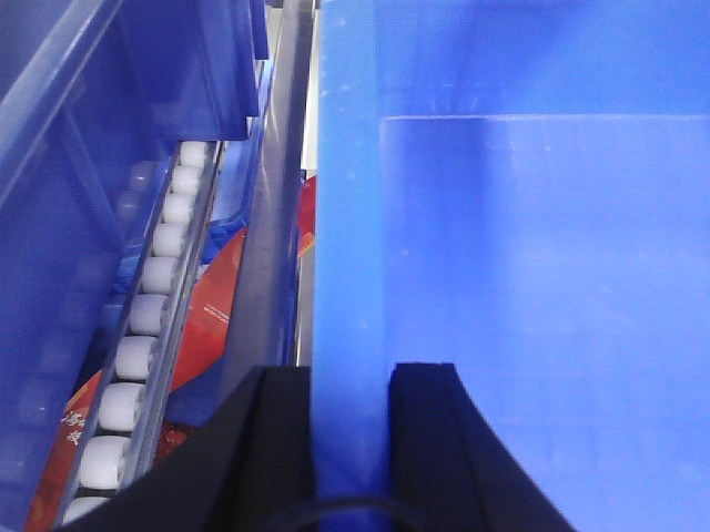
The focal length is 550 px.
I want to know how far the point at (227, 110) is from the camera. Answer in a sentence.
The depth is 49.6 cm.
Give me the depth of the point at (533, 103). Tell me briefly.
Roughly 31.9 cm from the viewpoint.
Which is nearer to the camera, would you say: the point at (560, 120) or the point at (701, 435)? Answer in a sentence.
The point at (701, 435) is closest.
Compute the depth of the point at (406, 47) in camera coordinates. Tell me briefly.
29.2 cm from the camera.
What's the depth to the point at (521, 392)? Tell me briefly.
Roughly 26.2 cm.
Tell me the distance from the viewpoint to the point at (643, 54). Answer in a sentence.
I'd estimate 28.9 cm.
